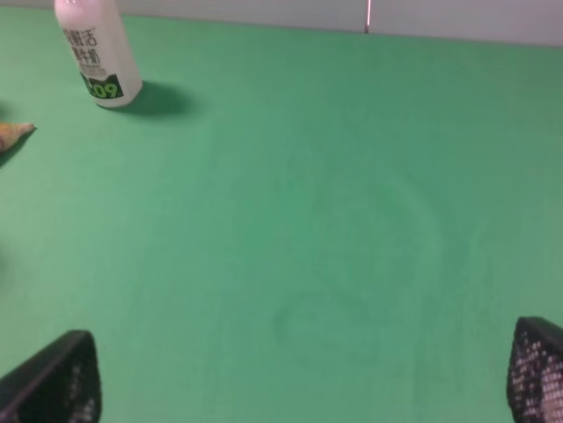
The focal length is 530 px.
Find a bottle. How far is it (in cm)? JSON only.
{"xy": [91, 24], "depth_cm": 50.8}
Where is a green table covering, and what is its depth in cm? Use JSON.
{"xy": [311, 233], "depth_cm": 46.1}
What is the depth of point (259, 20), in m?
0.691
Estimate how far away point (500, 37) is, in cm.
64.3
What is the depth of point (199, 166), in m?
0.522
